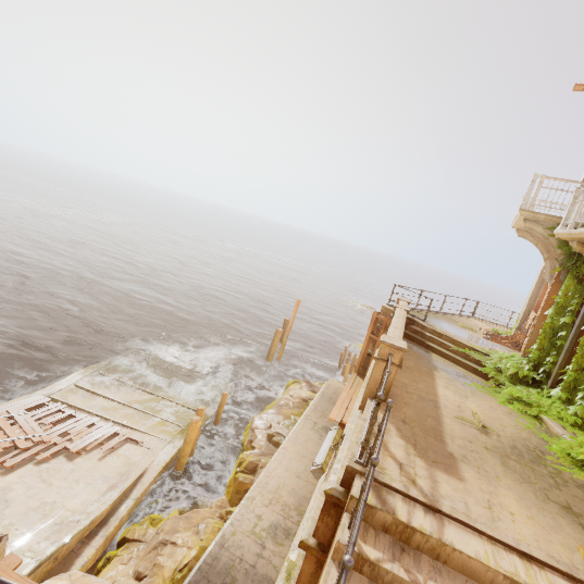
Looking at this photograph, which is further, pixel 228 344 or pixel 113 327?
pixel 228 344

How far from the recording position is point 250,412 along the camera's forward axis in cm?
2059

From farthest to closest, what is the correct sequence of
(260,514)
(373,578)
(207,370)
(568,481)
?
(207,370) > (260,514) > (568,481) > (373,578)

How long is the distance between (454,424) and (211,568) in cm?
593

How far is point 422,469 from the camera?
17.0ft

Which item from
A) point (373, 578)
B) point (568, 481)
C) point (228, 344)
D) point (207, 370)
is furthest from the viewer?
point (228, 344)

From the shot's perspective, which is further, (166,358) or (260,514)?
(166,358)

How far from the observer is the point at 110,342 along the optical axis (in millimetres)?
23990

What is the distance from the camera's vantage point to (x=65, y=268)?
36942 millimetres

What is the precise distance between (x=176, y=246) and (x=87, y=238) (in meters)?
19.4

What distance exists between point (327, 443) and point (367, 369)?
908 cm

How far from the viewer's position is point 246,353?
1129 inches

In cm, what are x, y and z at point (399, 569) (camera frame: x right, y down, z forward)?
(115, 297, 379)

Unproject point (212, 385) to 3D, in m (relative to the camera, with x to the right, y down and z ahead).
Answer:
(-4.73, 5.53, 20.67)

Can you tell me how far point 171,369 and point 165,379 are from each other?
139cm

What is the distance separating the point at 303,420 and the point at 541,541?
1031 cm

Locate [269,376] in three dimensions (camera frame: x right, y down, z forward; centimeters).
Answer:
(-172, 626, 2583)

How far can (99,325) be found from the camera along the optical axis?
85.1 ft

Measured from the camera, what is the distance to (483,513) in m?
4.60

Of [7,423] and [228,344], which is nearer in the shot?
[7,423]

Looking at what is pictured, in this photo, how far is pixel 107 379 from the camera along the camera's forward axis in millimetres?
18047

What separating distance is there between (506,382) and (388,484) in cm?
709

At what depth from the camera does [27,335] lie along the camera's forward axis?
21694mm
